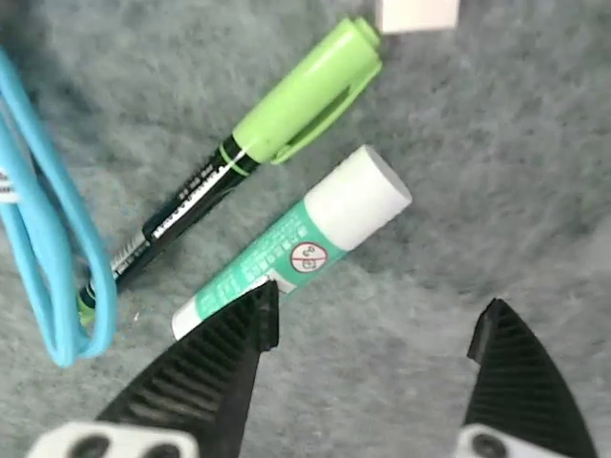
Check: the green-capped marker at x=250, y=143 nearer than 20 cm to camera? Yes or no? Yes
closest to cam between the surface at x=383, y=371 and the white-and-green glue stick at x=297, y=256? The white-and-green glue stick at x=297, y=256
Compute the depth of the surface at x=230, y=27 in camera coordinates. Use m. About 0.11 m
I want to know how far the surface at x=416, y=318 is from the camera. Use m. About 0.15 m
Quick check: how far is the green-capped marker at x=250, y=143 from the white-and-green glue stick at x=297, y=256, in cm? About 3 cm
